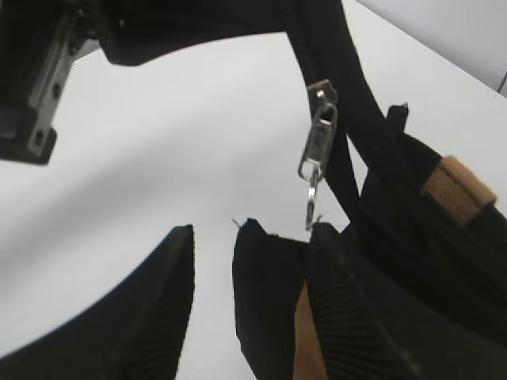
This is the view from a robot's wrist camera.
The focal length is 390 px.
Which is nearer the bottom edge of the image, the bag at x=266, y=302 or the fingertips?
the bag at x=266, y=302
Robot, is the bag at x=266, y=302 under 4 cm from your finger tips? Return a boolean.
false
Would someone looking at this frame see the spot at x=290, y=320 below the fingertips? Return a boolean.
true
